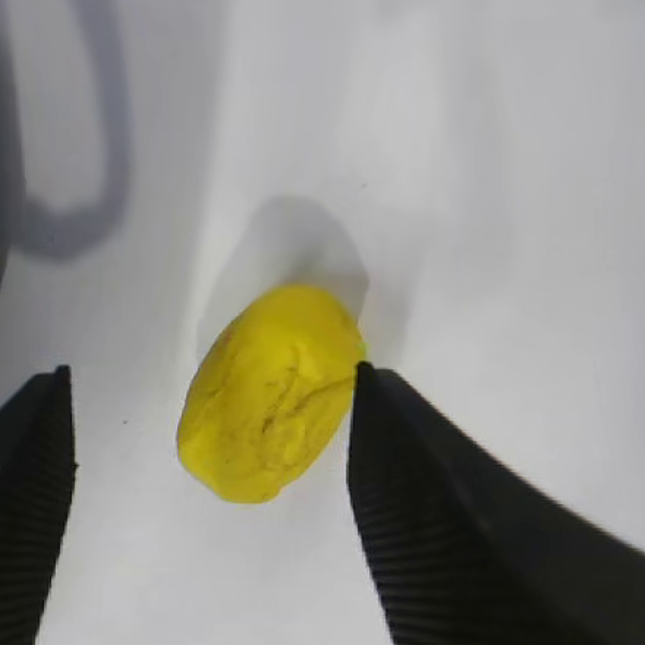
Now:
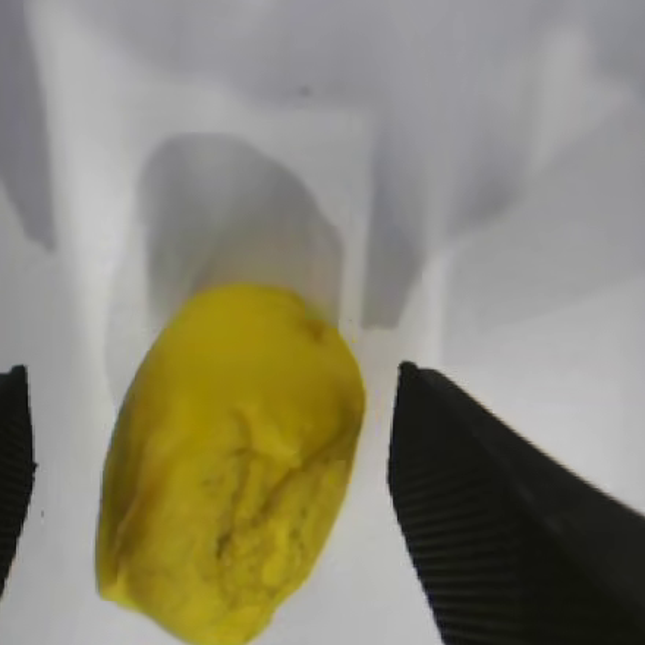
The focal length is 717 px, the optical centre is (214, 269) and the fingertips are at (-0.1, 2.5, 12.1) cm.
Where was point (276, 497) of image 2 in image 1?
[304, 403]
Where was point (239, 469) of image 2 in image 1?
[288, 380]
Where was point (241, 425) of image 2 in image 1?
[295, 355]
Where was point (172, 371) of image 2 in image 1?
[260, 317]
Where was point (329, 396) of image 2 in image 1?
[346, 354]
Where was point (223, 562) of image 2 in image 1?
[264, 435]
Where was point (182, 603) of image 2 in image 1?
[233, 457]
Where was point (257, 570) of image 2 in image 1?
[282, 447]
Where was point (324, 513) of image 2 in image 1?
[324, 430]
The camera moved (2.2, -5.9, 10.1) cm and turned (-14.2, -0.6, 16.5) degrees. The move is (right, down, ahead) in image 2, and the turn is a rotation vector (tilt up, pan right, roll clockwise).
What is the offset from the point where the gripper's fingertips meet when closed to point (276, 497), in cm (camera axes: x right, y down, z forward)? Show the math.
Same point in image 1: (304, 403)
Lens distortion: small
With the camera's turn undone = (304, 403) rotated by (14.2, 0.6, -16.5) degrees = (319, 194)
Parallax in y = 194 - 497 = -303 px
Pixels from centre = 194 - 269 = -75 px
Depth = (focal length * move down - pixels from centre * move ahead) / parallax = (717 * (-5.9) - (-75) * 10.1) / (-303) = (-4230.3 - (-757.5)) / (-303) = -3472.8 / (-303) = 11.5 cm
Right of the camera = (x - centre x) * depth / focal length = (276 - 214) * 11.5 / 717 = 1.0 cm
Down from the camera = (y - centre y) * depth / focal length = (497 - 269) * 11.5 / 717 = 3.7 cm
Offset = (right, down, depth) - fingertips = (1.0, 3.7, 11.5) - (-0.1, 2.5, 12.1) = (1.1, 1.2, -0.6) cm
Would closing now pinch that exact spot? yes
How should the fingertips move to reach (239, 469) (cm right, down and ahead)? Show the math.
Same point in image 1: (288, 380)
Lens distortion: small
With the camera's turn undone = (288, 380) rotated by (14.2, 0.6, -16.5) degrees = (298, 177)
Parallax in y = 177 - 469 = -292 px
Pixels from centre = 177 - 269 = -92 px
Depth = (focal length * move down - pixels from centre * move ahead) / parallax = (717 * (-5.9) - (-92) * 10.1) / (-292) = (-4230.3 - (-929.2)) / (-292) = -3301.1 / (-292) = 11.3 cm
Right of the camera = (x - centre x) * depth / focal length = (239 - 214) * 11.3 / 717 = 0.4 cm
Down from the camera = (y - centre y) * depth / focal length = (469 - 269) * 11.3 / 717 = 3.2 cm
Offset = (right, down, depth) - fingertips = (0.4, 3.2, 11.3) - (-0.1, 2.5, 12.1) = (0.5, 0.7, -0.8) cm
Would closing now pinch that exact spot? yes
